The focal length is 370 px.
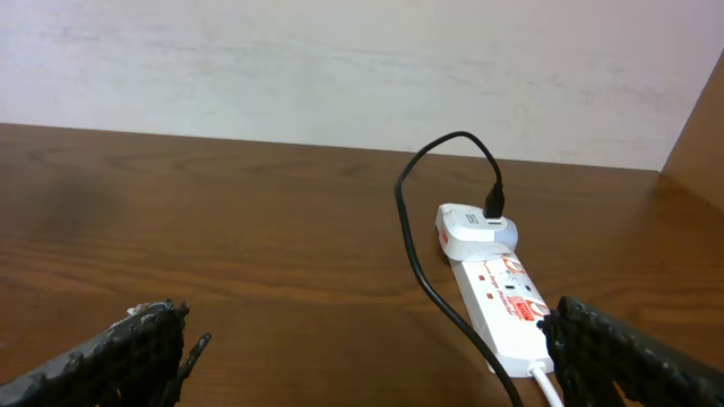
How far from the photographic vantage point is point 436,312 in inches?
12.47

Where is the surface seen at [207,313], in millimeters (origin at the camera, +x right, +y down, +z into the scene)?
(-125, 93, 302)

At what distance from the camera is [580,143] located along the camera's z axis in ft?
2.074

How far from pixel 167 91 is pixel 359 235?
0.405 meters

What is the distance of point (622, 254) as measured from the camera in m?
0.416

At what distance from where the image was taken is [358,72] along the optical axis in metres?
0.566

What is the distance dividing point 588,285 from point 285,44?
497 mm

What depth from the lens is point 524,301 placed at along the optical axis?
311 mm

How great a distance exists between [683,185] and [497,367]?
560mm

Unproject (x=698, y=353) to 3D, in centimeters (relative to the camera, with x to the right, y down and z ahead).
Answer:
(28.6, 12.8, 30.7)

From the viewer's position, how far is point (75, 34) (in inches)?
20.94

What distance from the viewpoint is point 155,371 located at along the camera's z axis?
0.083m

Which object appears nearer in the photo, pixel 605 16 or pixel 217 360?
pixel 217 360

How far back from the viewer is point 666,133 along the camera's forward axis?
62.6 centimetres

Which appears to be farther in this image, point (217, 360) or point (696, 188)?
point (696, 188)

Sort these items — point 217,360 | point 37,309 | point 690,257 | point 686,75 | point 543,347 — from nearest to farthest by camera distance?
1. point 543,347
2. point 217,360
3. point 37,309
4. point 690,257
5. point 686,75

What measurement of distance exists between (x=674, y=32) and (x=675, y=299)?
0.424 m

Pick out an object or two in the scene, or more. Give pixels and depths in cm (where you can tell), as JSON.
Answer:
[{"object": "black cable", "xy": [410, 245]}, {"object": "white adapter", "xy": [475, 226], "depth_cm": 34.6}]
